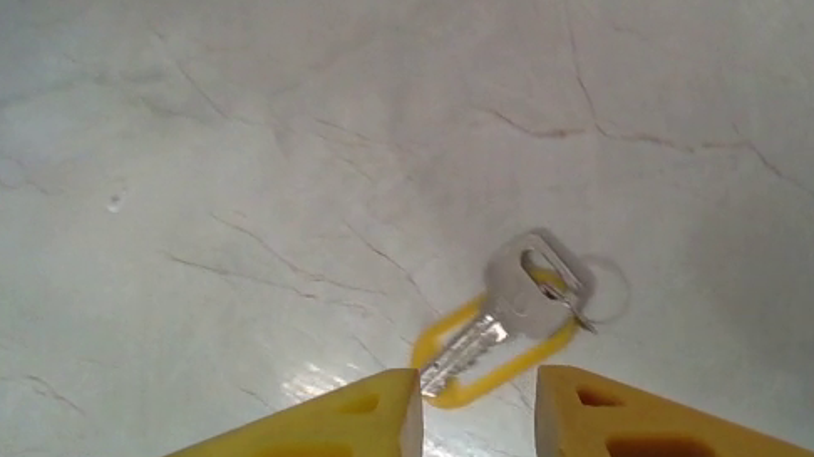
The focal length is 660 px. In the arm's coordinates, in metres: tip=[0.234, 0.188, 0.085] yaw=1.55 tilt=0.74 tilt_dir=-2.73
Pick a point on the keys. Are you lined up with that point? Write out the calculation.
Keys: at (521, 292)
Going straight down, the gripper lands at: (585, 355)
Offset right in the picture ~ -0.016 m
Offset up in the picture ~ 0.016 m
Picture right, in the arm's axes = (cos(yaw), sin(yaw)) = (cos(1.55), sin(1.55)) = (0.021, 1.000)
Picture up, in the arm's axes = (-sin(yaw), cos(yaw)) = (-1.000, 0.021)
Move = offset right * picture right + offset up * picture up = -0.016 * (0.021, 1.000) + 0.016 * (-1.000, 0.021) = (-0.016, -0.016) m
Target = tip + move = (0.234, 0.188) + (-0.016, -0.016) = (0.218, 0.172) m
Length of the move = sqrt((-0.016)**2 + (-0.016)**2) = 0.023 m
Lined up (within 0.02 m)? 0.023 >= 0.02, so no
